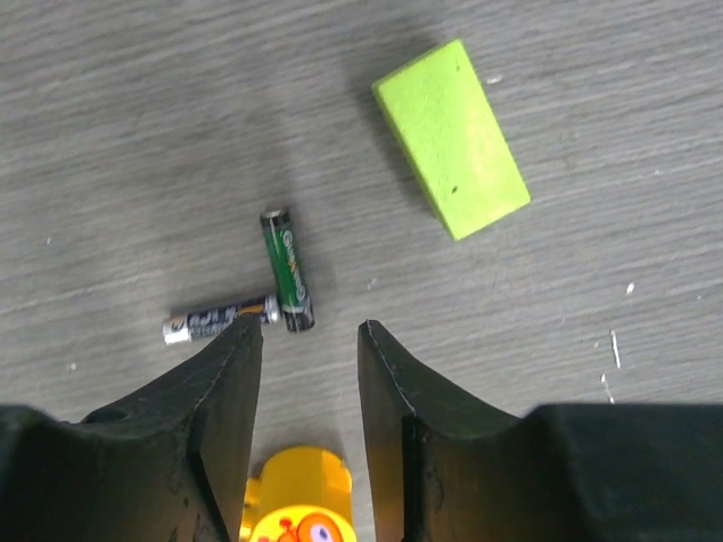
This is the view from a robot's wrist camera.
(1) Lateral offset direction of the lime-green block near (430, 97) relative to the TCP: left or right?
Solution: right
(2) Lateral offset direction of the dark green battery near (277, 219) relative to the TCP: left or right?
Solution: left
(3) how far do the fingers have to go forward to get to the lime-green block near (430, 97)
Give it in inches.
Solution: 1.5
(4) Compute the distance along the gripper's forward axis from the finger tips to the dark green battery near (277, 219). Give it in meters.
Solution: 0.033
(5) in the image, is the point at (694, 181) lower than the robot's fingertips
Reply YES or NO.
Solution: NO.
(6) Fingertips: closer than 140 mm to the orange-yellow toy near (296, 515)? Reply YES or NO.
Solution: YES.
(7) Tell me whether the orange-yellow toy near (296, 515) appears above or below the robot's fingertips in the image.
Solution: Below.
